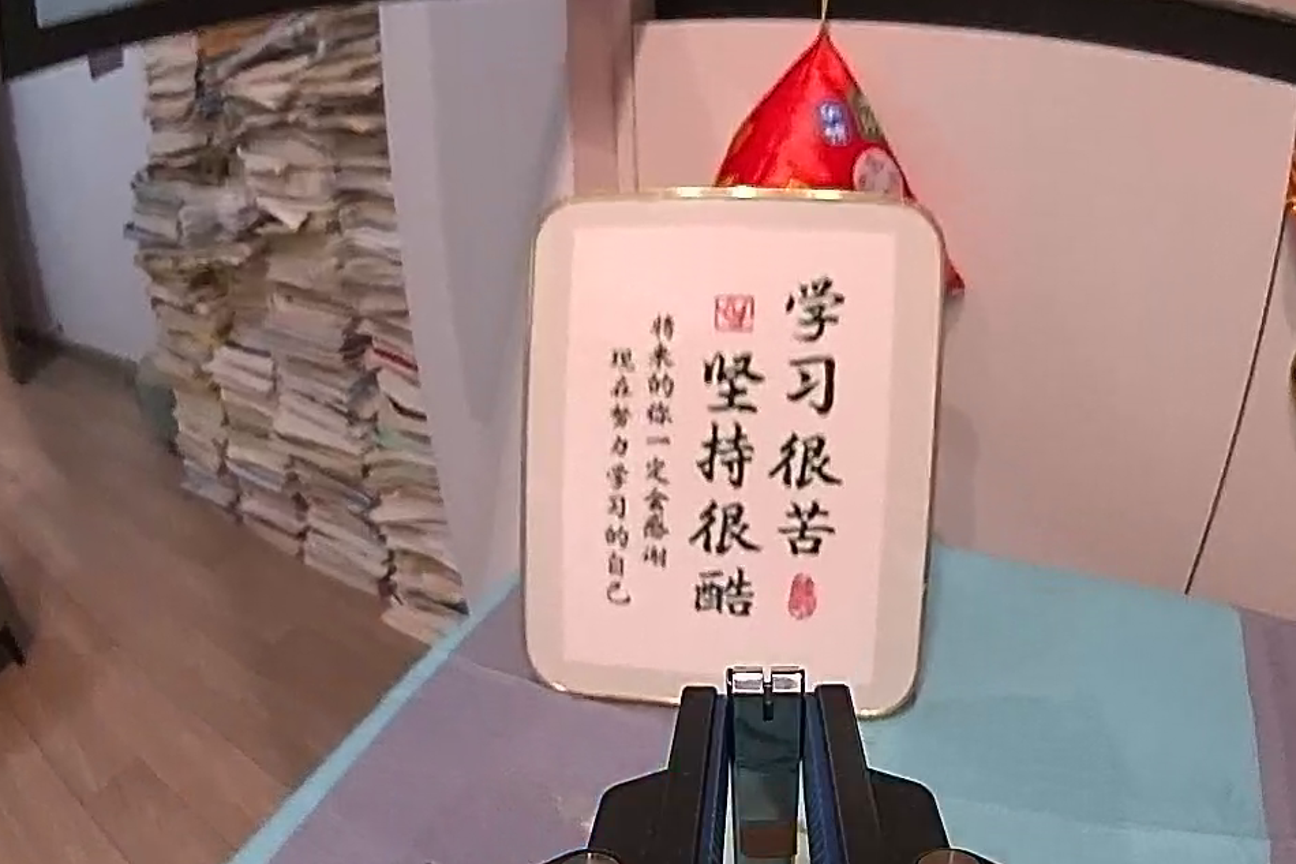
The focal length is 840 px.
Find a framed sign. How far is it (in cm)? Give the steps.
Pixel: (734, 365)
Edges: (525, 434), (933, 458)
Apparent size = sqrt((933 - 525)^2 + (458 - 434)^2) = 409 px
Physical size ≈ 19.1 cm
Depth = focal length * physical size / apparent size = 840 * 19.1 / 409 = 39.2 cm
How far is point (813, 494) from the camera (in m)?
0.38
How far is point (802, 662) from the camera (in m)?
0.39
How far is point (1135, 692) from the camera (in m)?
0.40
